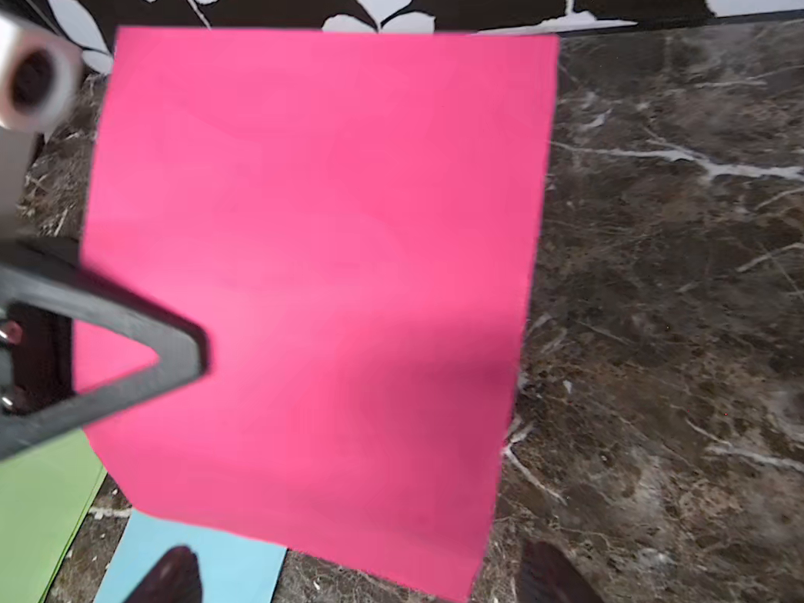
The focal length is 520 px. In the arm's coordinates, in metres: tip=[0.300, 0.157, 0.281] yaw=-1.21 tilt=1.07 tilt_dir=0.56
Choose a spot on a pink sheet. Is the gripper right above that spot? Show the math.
Pink sheet: at (316, 195)
Going straight down, the gripper lands at: (439, 589)
Error right in the image ~ -0.014 m
Error up in the image ~ 0.090 m
Image right, in the arm's axes = (cos(yaw), sin(yaw)) = (cos(-1.21), sin(-1.21)) = (0.353, -0.936)
Image up, in the arm's axes = (-sin(yaw), cos(yaw)) = (0.936, 0.353)
Move = error right * image right + error up * image up = -0.014 * (0.353, -0.936) + 0.090 * (0.936, 0.353) = (0.079, 0.045) m
New position = tip + move = (0.300, 0.157) + (0.079, 0.045) = (0.379, 0.202) m
Length of the move = sqrt(0.079**2 + 0.045**2) = 0.091 m
Lined up (within 0.02 m)? 0.091 >= 0.02, so no
